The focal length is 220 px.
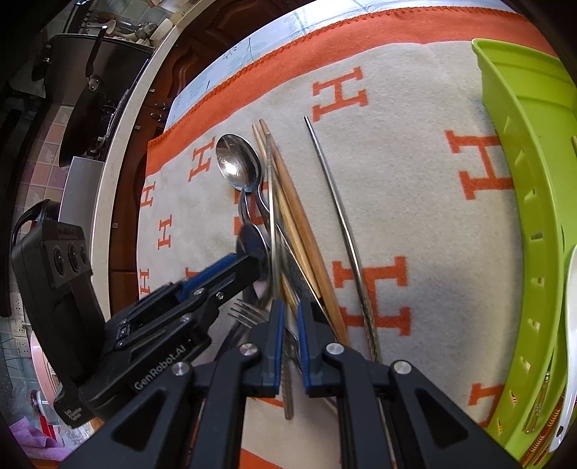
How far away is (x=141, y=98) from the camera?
34.8cm

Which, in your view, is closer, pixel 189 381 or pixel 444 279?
pixel 189 381

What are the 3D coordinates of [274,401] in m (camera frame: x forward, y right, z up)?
(0.148, -0.011, -0.124)

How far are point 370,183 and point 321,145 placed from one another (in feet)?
0.15

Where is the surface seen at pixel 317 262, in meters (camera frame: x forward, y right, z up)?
(0.135, 0.018, -0.009)

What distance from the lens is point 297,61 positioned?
0.527 ft

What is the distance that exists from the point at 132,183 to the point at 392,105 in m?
0.48

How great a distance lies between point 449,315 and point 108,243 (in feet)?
1.60

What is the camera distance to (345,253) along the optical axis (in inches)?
5.05

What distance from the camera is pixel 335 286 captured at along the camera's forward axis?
13.0cm

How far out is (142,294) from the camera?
0.31m

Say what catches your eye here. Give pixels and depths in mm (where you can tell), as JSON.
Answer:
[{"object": "loose steel chopstick", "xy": [342, 223], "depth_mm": 127}, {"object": "lime green slotted basket", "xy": [523, 180]}, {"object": "fork", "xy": [247, 314], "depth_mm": 155}, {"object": "dark pan", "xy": [86, 108]}, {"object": "white spoon", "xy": [570, 324]}]

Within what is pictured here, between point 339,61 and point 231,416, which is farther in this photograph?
point 339,61

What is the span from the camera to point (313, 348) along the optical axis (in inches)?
3.01

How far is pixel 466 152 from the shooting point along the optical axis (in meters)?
0.09

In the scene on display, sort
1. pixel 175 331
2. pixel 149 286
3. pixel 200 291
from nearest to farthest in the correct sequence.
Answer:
pixel 175 331 < pixel 200 291 < pixel 149 286

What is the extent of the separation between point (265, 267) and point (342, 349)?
0.09 m

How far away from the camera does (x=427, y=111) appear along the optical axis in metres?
0.10
